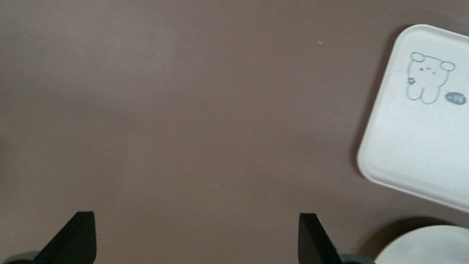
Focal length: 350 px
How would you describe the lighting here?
Rather dim, with soft shadows.

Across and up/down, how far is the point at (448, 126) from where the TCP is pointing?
right 12.6 inches, up 0.2 inches

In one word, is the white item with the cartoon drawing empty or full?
Empty

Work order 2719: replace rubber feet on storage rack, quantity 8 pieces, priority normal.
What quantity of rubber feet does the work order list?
The work order lists 8 pieces.

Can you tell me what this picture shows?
A mostly bare brown surface with a white rounded-corner tray bearing a cartoon animal drawing at the right, part of another pale rounded item below it, and two dark gripper fingers at the bottom edge.

